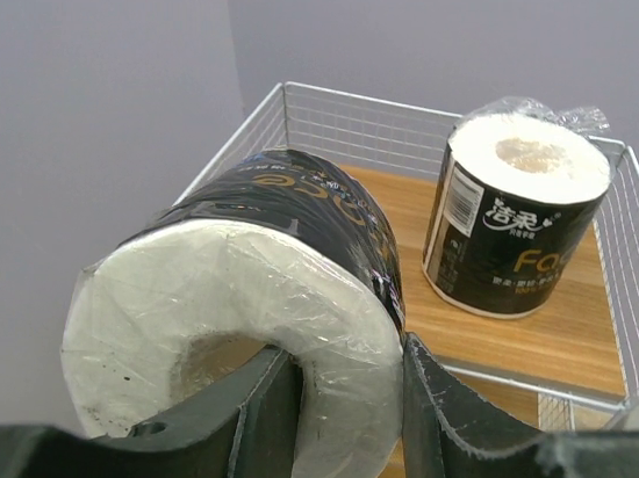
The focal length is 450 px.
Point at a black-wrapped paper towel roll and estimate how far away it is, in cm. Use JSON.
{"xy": [524, 181], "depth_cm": 24.7}
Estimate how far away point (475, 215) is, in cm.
26.1
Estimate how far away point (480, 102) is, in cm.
47.0
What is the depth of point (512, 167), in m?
0.26
